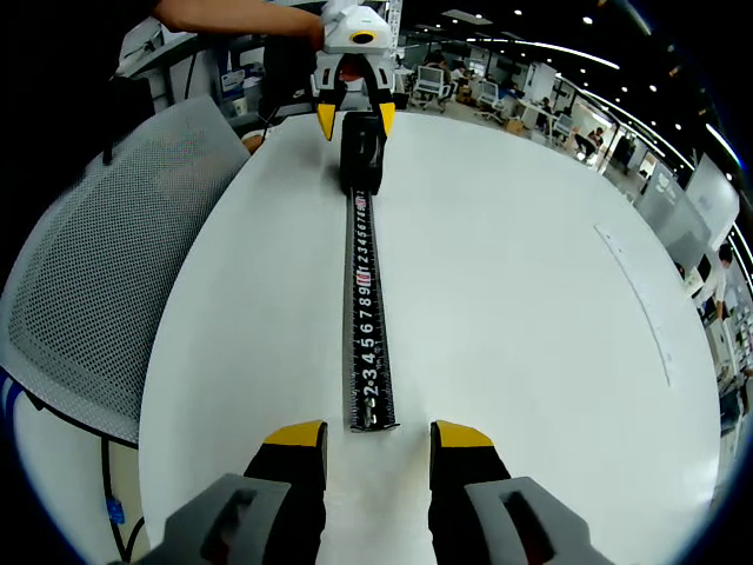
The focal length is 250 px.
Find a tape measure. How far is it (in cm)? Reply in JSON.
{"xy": [372, 406], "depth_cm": 12.4}
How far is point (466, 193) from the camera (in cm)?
27.6
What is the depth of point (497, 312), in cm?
18.2
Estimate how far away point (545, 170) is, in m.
0.40
